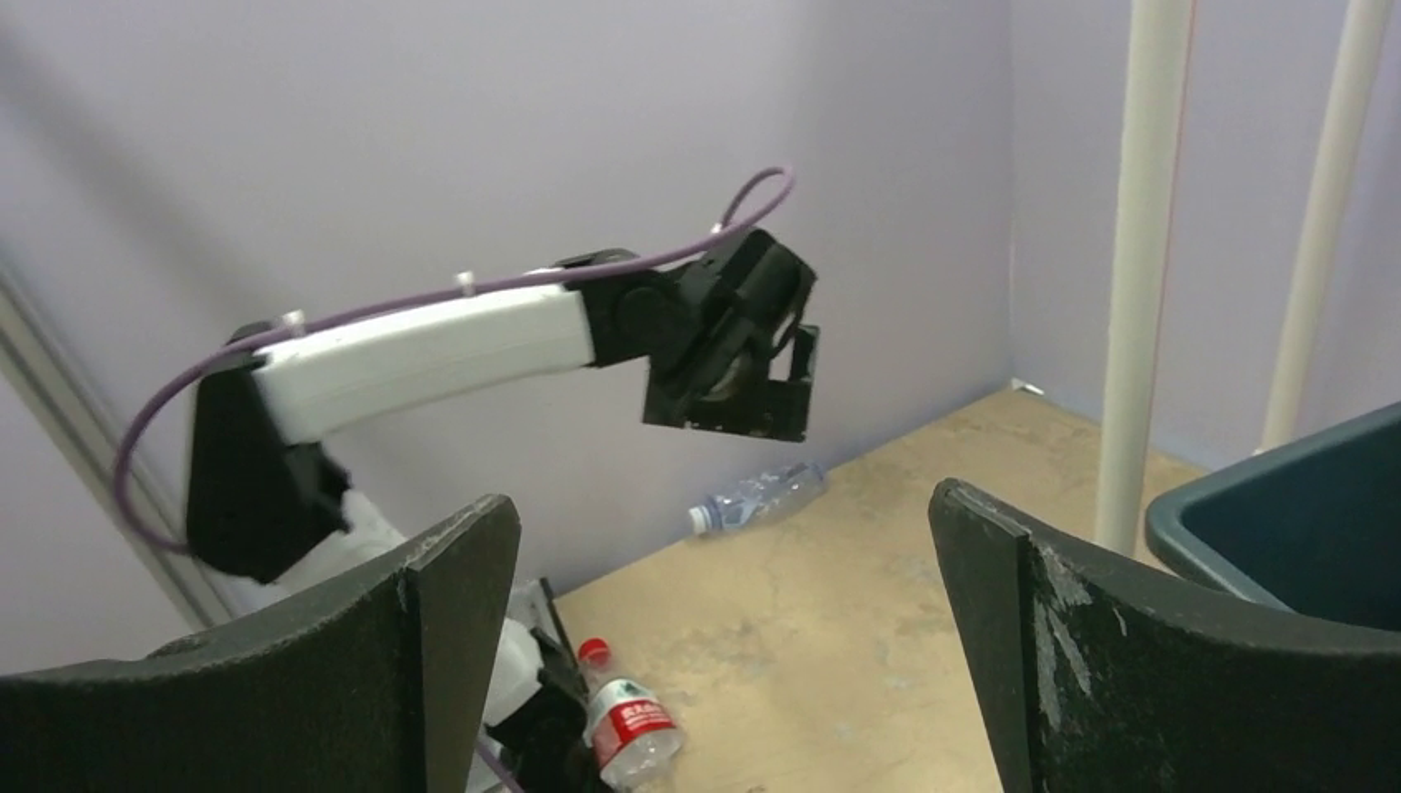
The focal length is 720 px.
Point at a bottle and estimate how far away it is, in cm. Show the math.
Location: (780, 491)
Edge pixels: (693, 527), (823, 475)
Size in the image = √((823 - 693)² + (527 - 475)²) = 140 px
Real size ≈ 17.2 cm
Distance from the camera = focal length × real size / size in the image = 720 × 17.2 / 140 = 88.5 cm
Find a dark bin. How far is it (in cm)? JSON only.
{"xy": [1276, 529], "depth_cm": 31.9}
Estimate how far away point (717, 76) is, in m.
0.711
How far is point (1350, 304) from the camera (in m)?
0.605
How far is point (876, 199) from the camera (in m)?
0.831
